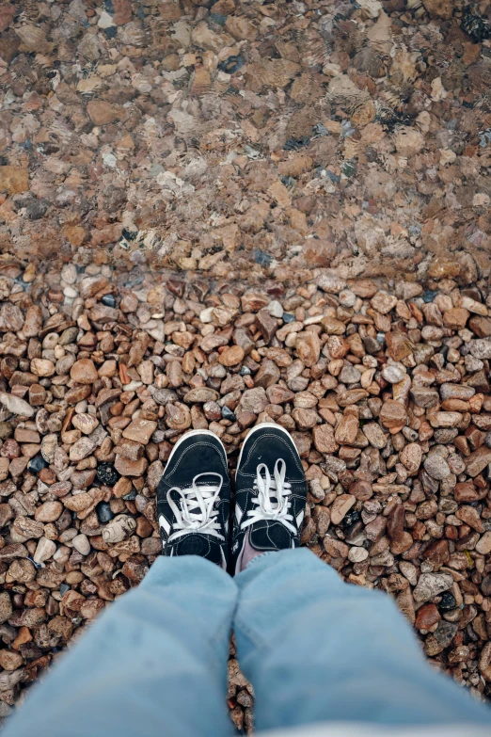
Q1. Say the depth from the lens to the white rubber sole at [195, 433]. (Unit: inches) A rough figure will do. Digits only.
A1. 34

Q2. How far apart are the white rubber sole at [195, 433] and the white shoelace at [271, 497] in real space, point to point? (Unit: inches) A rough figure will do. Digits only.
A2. 5

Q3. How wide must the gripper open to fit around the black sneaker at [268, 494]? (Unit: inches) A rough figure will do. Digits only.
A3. 4

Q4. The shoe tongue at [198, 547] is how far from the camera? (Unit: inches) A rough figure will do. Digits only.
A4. 32

